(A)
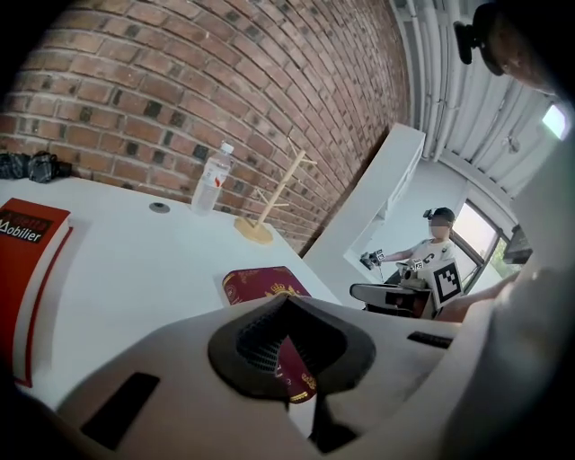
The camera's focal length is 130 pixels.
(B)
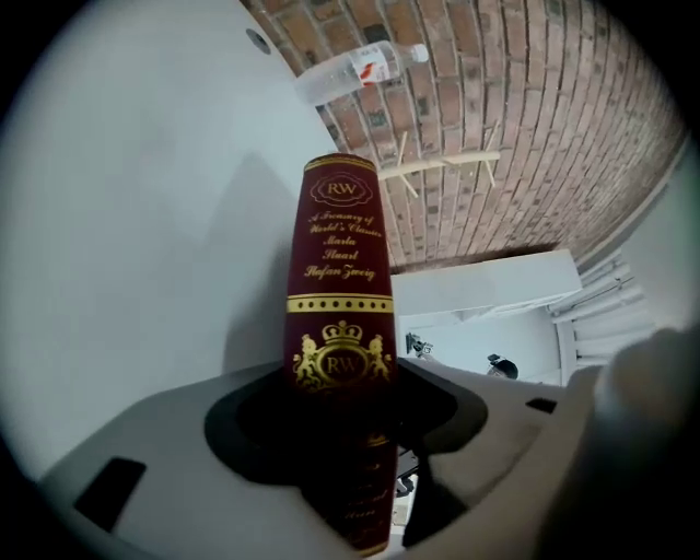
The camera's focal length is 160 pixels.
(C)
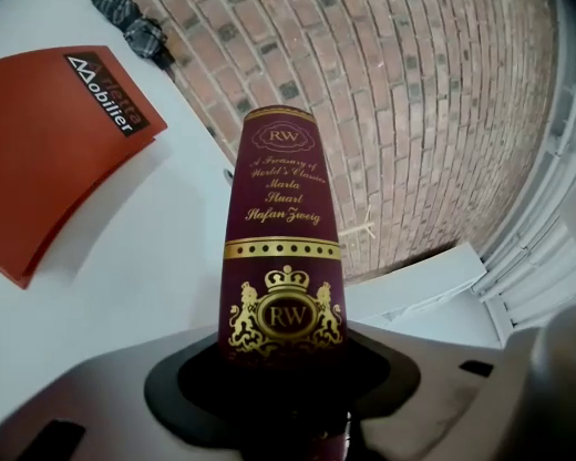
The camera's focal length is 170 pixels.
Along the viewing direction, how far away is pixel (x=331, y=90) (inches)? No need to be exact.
That's 14in.
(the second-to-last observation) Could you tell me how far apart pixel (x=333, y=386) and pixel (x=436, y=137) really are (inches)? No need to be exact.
It comes to 21in.
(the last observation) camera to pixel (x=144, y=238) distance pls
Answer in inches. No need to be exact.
6in, roughly.
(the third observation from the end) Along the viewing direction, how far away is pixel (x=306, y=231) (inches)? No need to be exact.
41in, roughly.
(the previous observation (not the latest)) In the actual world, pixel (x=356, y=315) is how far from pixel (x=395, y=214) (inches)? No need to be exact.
I get 24in.
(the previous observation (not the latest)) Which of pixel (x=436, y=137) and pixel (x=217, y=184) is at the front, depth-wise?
Looks like pixel (x=217, y=184).
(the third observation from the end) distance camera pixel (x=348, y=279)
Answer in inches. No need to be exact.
Approximately 35in.
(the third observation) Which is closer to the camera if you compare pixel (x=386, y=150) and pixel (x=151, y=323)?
Pixel (x=151, y=323) is the nearer one.
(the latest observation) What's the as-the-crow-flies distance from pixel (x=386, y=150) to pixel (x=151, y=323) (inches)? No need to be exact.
Roughly 27in in a straight line.
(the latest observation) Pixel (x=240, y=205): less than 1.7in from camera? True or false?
false
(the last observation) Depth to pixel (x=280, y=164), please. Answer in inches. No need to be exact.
Roughly 4in.
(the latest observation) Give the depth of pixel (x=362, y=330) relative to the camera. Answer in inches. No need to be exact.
Pixel (x=362, y=330) sits about 3in away.
